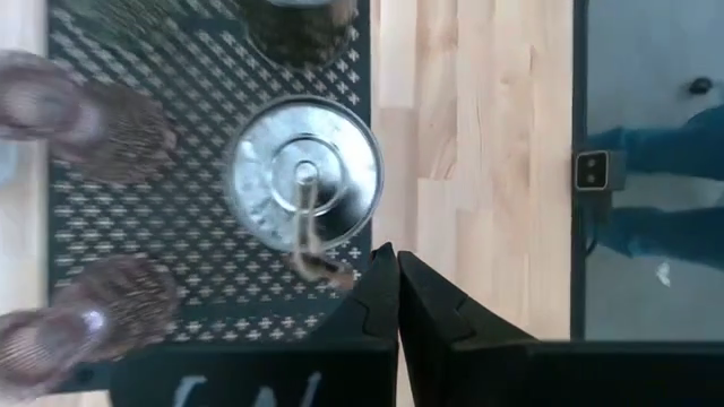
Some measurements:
Query: From pixel (620, 57), how far is pixel (88, 20)?
Options: 85.5 cm | 171.8 cm
Result: 171.8 cm
Query: farther from camera: pixel (620, 57) or pixel (416, 341)?
Options: pixel (416, 341) | pixel (620, 57)
Result: pixel (620, 57)
Query: Is pixel (226, 54) more than 10 cm from where the picture was taken?
Options: Yes | No
Result: Yes
Query: i need the depth for pixel (88, 20)
Options: 35.3 cm | 23.9 cm | 52.0 cm
Result: 23.9 cm
Query: If you measured from the camera, would pixel (422, 213) or pixel (113, 245) be closer?
Options: pixel (113, 245) | pixel (422, 213)
Result: pixel (113, 245)
Query: Please report the distance between the lens and pixel (163, 269).
Options: 13.8 cm | 24.8 cm
Result: 24.8 cm
